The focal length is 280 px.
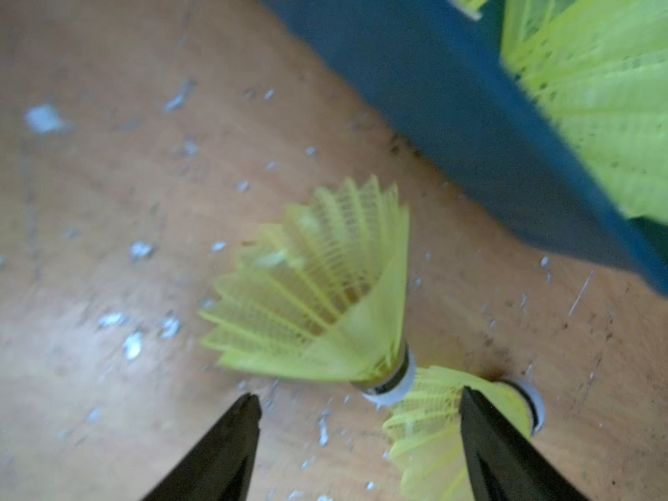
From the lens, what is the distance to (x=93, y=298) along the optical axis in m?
0.09

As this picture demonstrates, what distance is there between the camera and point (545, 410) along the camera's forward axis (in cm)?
17.1

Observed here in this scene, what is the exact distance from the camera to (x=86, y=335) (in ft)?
0.31

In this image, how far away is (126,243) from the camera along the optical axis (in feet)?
0.31

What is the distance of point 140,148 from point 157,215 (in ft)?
0.07

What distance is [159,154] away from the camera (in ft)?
0.31

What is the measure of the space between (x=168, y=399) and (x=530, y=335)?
0.18 m

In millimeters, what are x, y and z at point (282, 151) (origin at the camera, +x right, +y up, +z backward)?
(-19, 34, -105)

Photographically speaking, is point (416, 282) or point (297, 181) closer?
point (297, 181)

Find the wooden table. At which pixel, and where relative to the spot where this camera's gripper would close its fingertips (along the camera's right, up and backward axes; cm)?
[77, 260], offset (-8.6, 4.7, 0.4)

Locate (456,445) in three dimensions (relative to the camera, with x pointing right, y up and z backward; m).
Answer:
(0.067, -0.099, -0.149)

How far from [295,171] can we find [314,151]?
0.034ft

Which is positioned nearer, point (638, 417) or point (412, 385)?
point (412, 385)

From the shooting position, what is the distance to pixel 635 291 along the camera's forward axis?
186 millimetres

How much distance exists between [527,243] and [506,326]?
0.05 meters

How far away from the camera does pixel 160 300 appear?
3.92 inches

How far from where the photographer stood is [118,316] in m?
0.10

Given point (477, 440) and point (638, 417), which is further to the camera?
point (638, 417)
